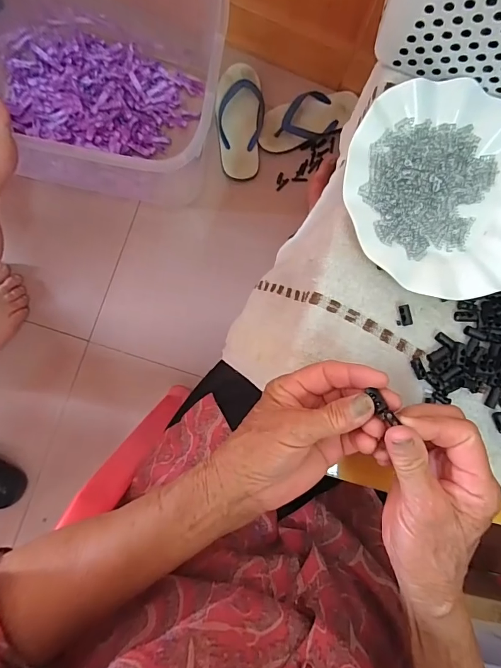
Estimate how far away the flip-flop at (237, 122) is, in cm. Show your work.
Edges: (240, 62), (240, 181)
Physical size ≈ 24.7 cm
Size in pixels = 181 - 62 = 119 px
Focal length ≈ 390 px
Depth = focal length · physical size / size in pixels = 390 · 24.7 / 119 = 80.9 cm
